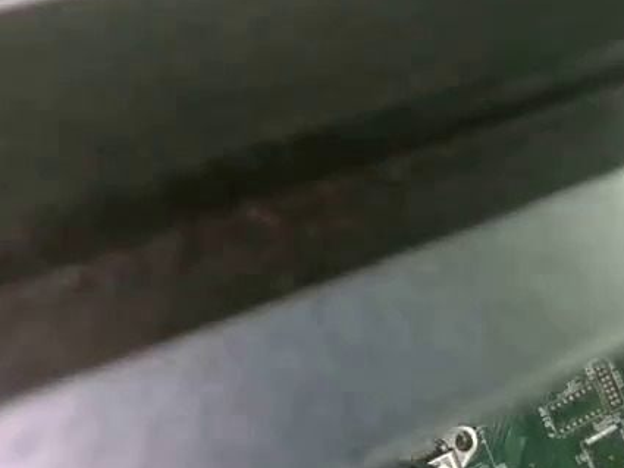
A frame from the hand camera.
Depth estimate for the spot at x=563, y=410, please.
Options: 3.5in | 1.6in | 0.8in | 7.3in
7.3in
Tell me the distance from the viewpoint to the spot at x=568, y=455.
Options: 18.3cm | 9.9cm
18.3cm
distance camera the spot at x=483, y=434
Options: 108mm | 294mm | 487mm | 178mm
178mm
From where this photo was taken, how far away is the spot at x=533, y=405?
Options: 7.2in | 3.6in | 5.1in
7.2in
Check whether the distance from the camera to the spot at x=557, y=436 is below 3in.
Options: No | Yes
No
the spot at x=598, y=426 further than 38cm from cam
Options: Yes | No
No
